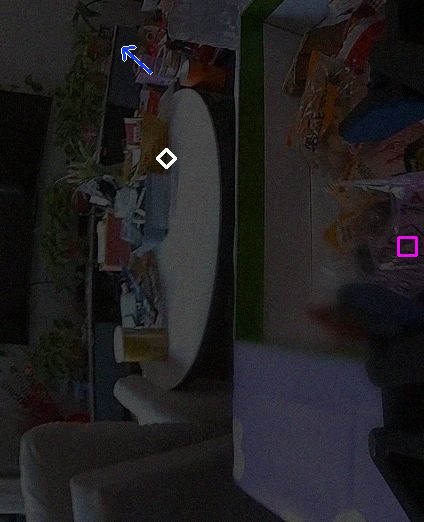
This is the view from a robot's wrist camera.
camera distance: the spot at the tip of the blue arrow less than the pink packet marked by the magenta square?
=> no
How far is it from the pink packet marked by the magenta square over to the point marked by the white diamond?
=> 94.5 cm
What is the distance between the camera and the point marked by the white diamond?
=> 106.9 cm
